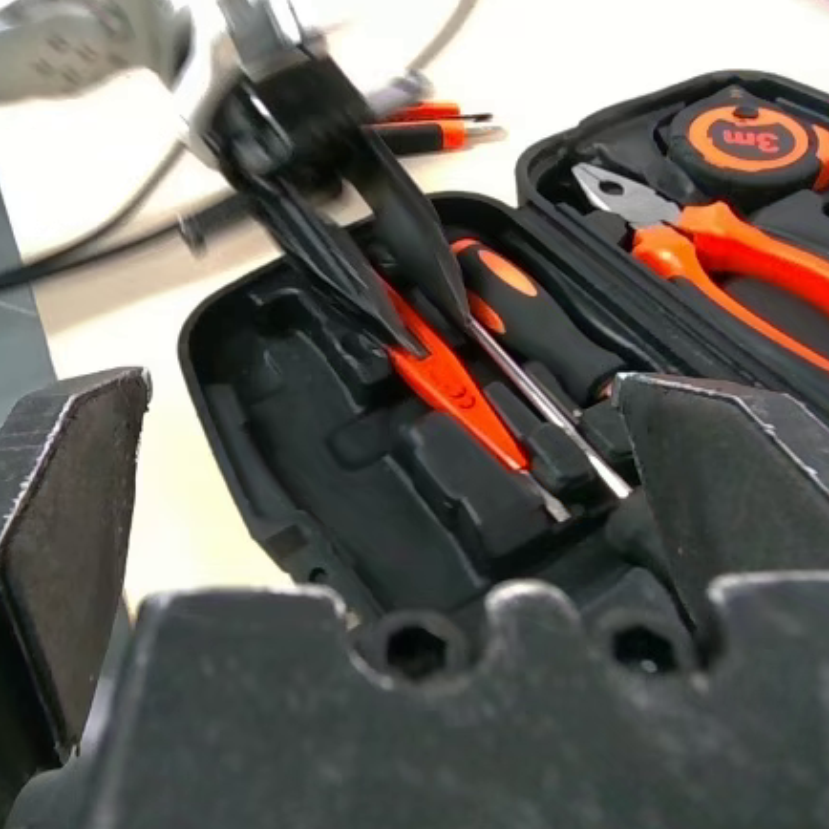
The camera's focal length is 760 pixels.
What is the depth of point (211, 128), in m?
0.27
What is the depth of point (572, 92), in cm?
36.6
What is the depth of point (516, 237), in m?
0.29
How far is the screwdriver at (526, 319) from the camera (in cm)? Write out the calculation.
Actual span ≈ 2.2 cm
Edge pixels: (505, 344), (548, 296)
Span in pixels = √((548 − 505)² + (344 − 296)²) = 64 px
Distance from the camera = focal length × actual span ÷ span in pixels = 760 × 2.2 ÷ 64 = 26.1 cm
